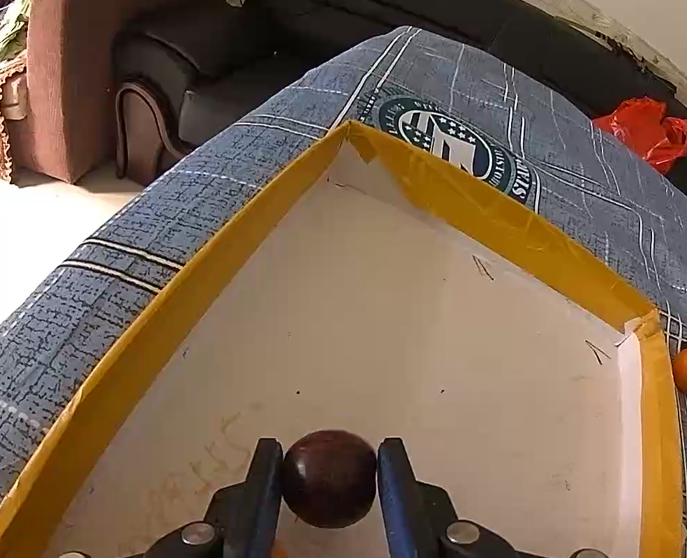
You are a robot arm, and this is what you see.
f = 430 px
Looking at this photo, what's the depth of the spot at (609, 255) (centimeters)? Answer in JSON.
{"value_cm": 30.9}

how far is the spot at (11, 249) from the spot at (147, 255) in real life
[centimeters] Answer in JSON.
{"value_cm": 121.1}

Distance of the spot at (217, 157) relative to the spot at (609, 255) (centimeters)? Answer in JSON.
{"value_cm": 30.6}

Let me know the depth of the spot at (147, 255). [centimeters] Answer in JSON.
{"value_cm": 17.7}

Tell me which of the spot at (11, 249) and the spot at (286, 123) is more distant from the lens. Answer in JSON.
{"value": "spot at (11, 249)"}

